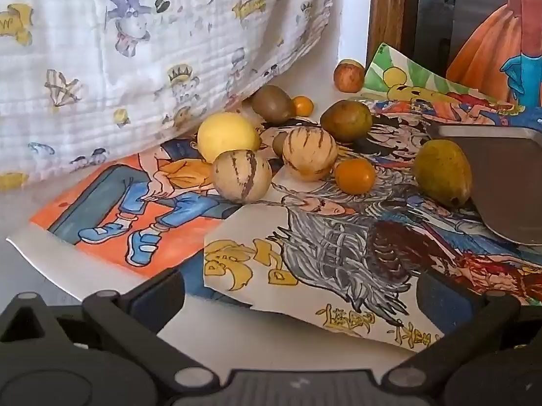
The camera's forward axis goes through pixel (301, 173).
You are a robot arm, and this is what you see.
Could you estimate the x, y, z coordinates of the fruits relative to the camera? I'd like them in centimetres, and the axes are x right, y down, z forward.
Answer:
(1.1, -2.6, 32.1)
